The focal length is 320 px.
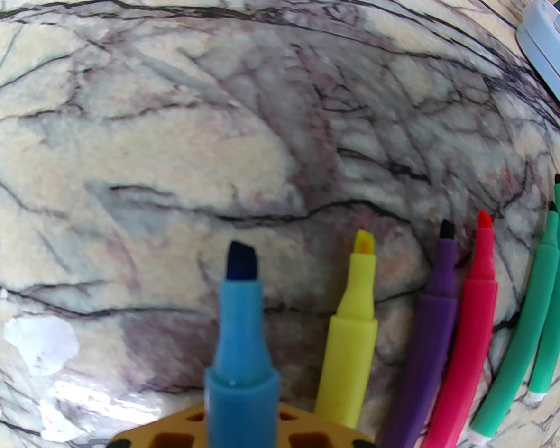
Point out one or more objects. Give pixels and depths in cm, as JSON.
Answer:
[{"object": "uncapped blue marker", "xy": [241, 326], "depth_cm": 5.9}]

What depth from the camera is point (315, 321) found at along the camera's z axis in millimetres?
98

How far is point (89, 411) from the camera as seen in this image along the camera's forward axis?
0.083 metres

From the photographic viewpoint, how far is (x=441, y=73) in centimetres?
11.5

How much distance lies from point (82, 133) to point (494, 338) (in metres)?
0.186

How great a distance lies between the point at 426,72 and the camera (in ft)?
0.373

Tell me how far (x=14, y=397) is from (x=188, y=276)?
0.097 meters

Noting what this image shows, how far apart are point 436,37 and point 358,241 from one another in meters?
0.112

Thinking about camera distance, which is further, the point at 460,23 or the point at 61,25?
the point at 460,23

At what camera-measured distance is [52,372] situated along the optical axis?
0.082m

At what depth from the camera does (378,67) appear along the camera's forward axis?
0.360ft

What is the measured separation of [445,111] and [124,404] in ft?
0.543

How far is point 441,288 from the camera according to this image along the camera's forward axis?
0.309 ft

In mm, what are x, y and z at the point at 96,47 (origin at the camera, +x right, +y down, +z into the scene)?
(-69, -71, 94)

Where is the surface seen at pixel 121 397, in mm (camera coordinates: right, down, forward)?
(-52, 59, 86)

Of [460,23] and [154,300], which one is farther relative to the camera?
[460,23]

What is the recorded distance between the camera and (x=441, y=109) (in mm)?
113
